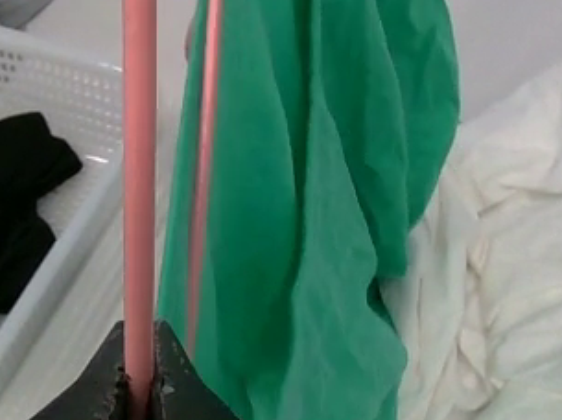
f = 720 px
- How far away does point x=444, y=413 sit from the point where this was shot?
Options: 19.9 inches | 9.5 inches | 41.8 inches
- 19.9 inches
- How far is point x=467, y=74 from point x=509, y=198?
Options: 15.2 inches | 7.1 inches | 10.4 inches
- 7.1 inches
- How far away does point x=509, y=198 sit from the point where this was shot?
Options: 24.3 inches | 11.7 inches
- 24.3 inches
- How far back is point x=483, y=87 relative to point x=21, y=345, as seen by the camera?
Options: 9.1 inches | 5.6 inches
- 9.1 inches
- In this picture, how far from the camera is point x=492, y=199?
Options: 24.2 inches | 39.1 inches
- 24.2 inches
